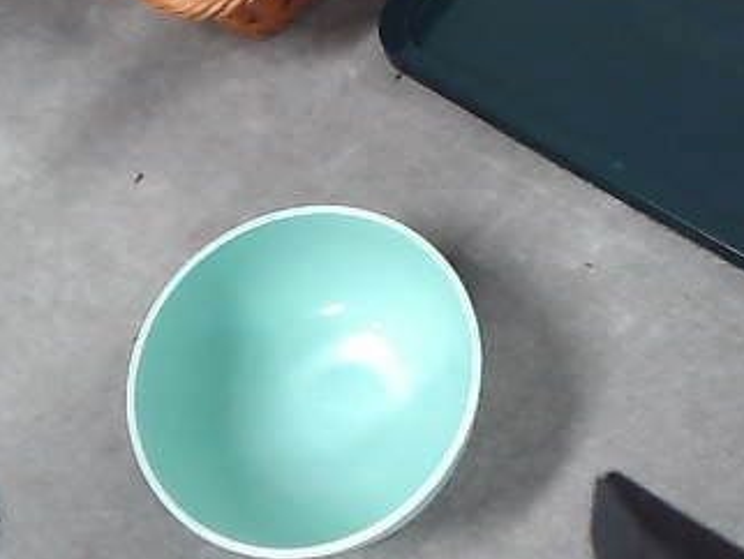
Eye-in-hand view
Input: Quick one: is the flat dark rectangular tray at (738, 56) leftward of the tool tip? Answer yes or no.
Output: no
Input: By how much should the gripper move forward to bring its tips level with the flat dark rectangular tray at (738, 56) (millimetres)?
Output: About 291 mm.
